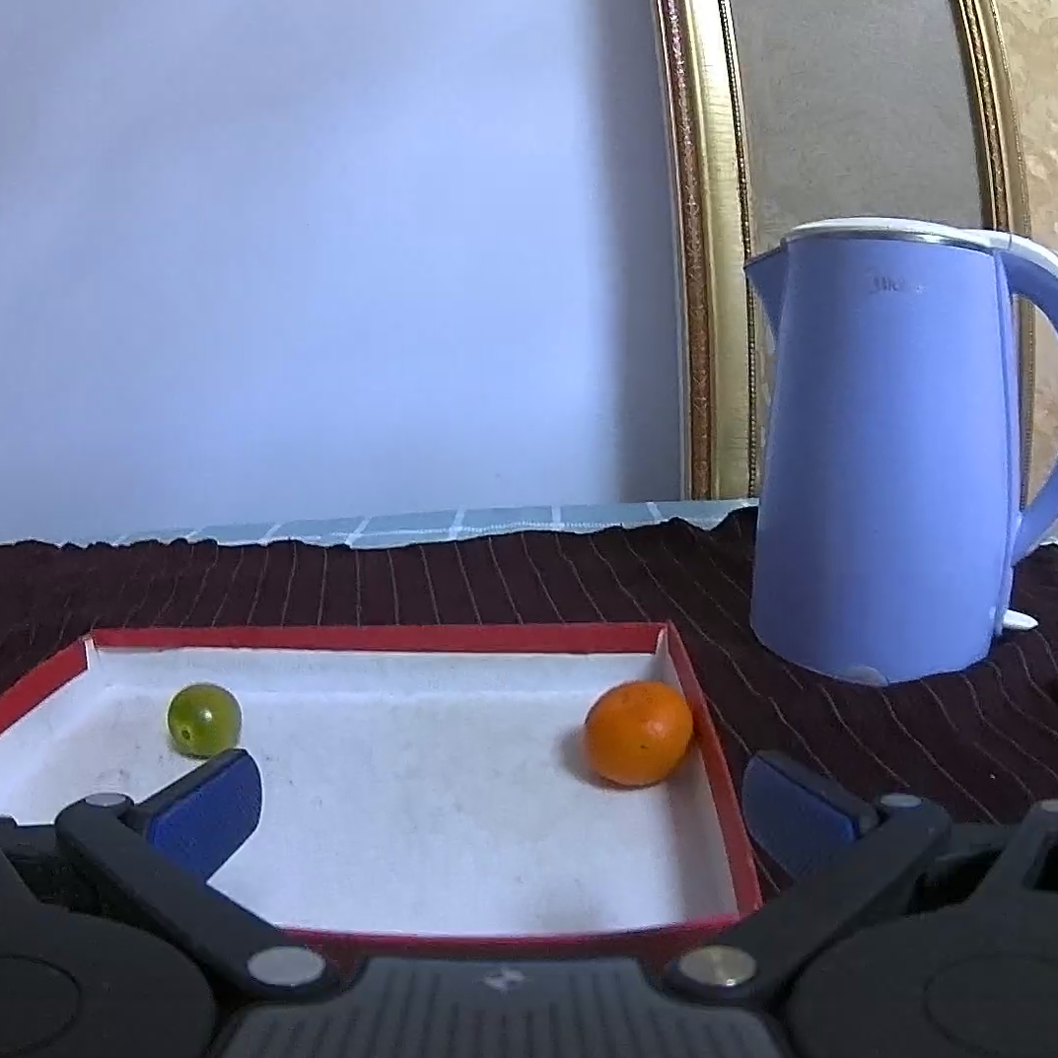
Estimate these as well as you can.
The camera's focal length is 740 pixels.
(1) Knock the green fruit at (203, 718) into the small orange at (639, 733): which way does the small orange at (639, 733) go on camera, right or left?
Solution: right
(2) Is the blue kettle's pixel column index in the image lower than the small orange at (639, 733)'s?
Solution: no
(3) If a visual-servo error is the blue kettle's pixel position minus the green fruit at (203, 718)'s, does the x part of that error point left or right?
Solution: right
(4) To tow the red-rimmed white tray at (711, 800) toward the nearer side edge of the picture, do you pull it right?
Solution: yes
(5) If this photo were printed across a two-page spread, which page would the red-rimmed white tray at (711, 800) be on, right or left?
Solution: right
